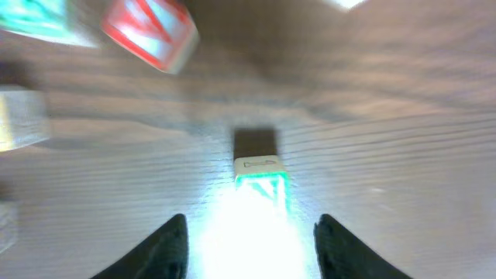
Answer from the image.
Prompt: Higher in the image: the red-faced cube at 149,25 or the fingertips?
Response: The red-faced cube at 149,25.

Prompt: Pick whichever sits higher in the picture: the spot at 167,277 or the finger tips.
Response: The finger tips.

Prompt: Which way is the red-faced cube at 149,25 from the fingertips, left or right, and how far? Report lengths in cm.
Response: Left 4.8 centimetres.

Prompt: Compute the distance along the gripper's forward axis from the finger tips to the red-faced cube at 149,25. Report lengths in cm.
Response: Roughly 6.3 centimetres.

